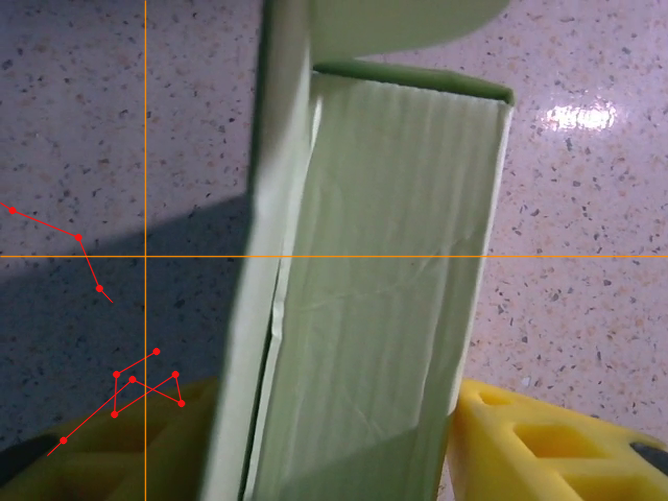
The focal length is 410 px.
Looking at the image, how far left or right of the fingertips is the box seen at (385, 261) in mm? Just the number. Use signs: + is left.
-8
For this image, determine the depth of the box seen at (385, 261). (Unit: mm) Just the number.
73
